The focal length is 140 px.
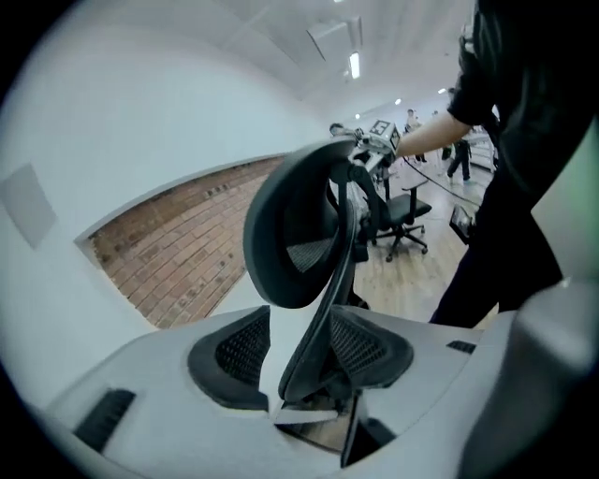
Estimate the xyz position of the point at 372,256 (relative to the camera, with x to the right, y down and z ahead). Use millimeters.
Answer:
(844, 237, 1548)

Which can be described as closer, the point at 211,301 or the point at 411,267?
the point at 211,301

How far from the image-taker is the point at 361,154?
13.58 inches

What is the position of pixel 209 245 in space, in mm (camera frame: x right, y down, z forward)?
(-554, 54, 765)

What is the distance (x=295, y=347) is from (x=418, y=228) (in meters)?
1.986

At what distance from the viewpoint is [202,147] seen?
27.39 inches

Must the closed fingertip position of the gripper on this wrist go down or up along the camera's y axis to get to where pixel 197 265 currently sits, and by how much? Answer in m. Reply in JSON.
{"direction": "down", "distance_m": 0.106}

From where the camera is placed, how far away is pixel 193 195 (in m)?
0.721

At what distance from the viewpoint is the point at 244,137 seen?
103.7 centimetres

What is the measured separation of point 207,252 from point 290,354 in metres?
0.710

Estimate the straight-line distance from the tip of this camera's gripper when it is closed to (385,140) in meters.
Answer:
0.412

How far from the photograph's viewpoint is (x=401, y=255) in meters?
1.355

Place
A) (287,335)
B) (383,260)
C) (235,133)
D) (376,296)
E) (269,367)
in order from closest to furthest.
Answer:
(269,367), (287,335), (235,133), (376,296), (383,260)

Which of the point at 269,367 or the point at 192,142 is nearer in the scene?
the point at 269,367

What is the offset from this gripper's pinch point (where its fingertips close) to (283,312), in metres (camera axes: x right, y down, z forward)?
(-0.077, 0.237, 0.393)

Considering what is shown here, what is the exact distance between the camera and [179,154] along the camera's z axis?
56.7 cm

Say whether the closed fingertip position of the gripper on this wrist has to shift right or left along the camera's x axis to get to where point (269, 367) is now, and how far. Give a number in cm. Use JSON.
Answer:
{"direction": "left", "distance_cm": 10.2}

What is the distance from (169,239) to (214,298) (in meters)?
0.413

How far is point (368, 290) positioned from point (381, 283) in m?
0.149

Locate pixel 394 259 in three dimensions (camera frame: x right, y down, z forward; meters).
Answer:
(1.013, 0.249, 1.364)

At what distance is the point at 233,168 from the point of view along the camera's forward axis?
1012mm

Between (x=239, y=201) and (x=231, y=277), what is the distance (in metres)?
0.565

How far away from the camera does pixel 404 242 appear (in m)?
1.478

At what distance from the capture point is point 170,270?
0.554 metres

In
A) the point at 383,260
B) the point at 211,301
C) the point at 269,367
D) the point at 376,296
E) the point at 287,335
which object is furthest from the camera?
the point at 383,260

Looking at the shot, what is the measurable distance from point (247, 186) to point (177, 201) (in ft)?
1.920

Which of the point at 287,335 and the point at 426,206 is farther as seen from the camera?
the point at 426,206
